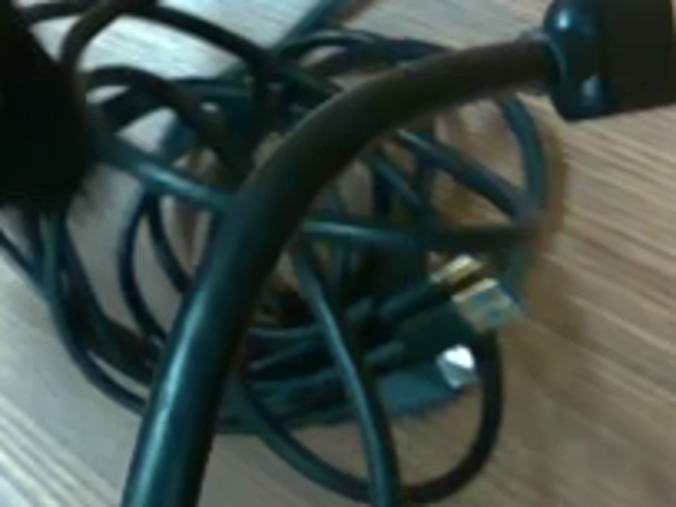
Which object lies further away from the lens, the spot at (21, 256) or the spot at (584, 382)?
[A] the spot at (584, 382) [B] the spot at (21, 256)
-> [B] the spot at (21, 256)
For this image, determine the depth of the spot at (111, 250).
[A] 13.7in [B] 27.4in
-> [A] 13.7in
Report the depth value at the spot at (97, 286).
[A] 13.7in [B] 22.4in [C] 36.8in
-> [A] 13.7in
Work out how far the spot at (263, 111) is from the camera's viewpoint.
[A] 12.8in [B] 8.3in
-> [A] 12.8in
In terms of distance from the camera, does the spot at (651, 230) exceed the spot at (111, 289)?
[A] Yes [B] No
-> [B] No
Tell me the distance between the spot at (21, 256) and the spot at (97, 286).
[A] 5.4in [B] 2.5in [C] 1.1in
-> [C] 1.1in
